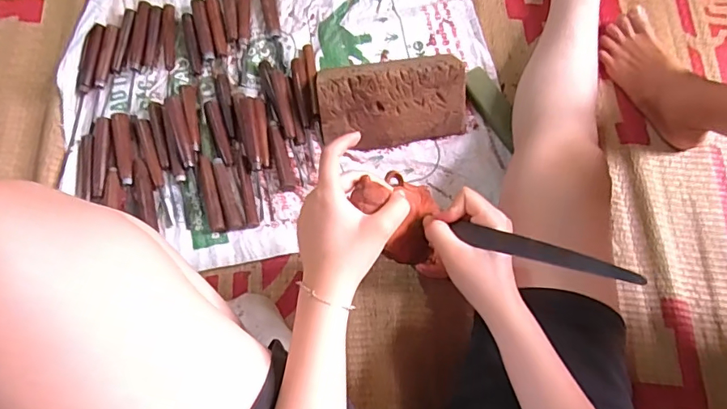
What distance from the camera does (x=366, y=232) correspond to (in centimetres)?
39.1

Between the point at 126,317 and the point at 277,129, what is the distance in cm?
42.9

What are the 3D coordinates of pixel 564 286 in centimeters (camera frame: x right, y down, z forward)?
(20.2, 8.3, 47.7)

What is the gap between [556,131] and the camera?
0.573m

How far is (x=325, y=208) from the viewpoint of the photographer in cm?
38.9

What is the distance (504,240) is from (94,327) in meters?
0.307

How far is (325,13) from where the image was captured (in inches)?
29.78

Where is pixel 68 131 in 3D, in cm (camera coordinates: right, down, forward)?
(-43.5, -10.8, 70.0)

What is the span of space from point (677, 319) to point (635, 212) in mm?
146

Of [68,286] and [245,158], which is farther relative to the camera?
[245,158]

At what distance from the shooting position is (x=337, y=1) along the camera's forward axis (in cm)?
76.1

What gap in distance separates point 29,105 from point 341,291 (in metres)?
0.649

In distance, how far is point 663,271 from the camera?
2.046ft

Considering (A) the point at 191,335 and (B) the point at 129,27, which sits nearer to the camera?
(A) the point at 191,335

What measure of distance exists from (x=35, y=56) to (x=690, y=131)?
97.6 centimetres

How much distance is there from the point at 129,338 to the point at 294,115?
0.446m

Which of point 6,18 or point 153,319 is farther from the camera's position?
point 6,18

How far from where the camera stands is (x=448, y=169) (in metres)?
0.680

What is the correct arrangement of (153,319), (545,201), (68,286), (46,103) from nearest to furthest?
(68,286), (153,319), (545,201), (46,103)

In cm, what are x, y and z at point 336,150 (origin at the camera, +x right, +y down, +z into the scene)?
(-2.3, -4.6, 40.7)

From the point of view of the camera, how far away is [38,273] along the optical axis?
279 millimetres

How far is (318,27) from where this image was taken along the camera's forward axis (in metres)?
0.749

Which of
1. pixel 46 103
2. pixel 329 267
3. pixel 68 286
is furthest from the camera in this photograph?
pixel 46 103
